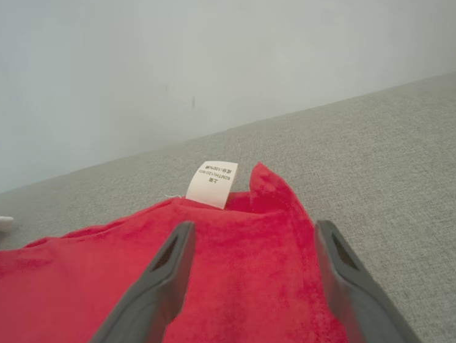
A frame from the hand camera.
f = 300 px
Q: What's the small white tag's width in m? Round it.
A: The small white tag: about 0.03 m.
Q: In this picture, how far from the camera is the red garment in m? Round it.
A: Maybe 0.16 m.
